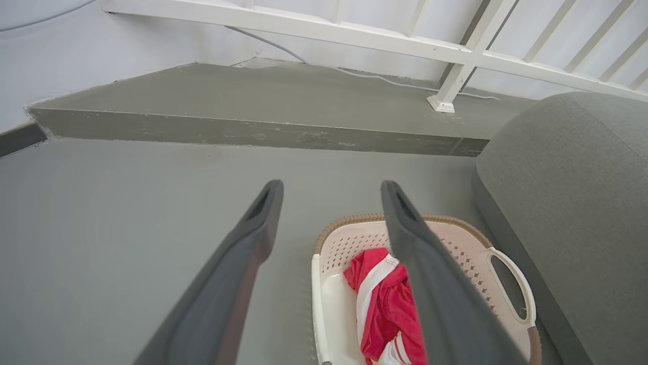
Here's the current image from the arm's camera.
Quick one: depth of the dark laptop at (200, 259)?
Not found
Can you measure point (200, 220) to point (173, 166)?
Roughly 152 mm
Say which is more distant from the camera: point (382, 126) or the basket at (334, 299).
Point (382, 126)
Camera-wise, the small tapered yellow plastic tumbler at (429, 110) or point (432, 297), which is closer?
Not in this picture
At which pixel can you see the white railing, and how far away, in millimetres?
(455, 56), 643 mm
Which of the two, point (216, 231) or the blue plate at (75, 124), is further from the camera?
Not in frame
